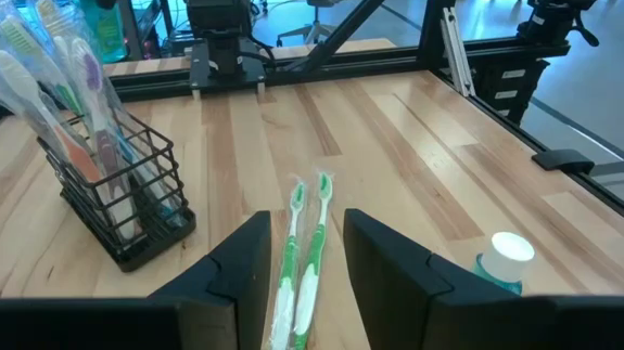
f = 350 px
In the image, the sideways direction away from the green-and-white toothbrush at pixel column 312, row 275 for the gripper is left.
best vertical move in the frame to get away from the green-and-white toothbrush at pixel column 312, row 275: up
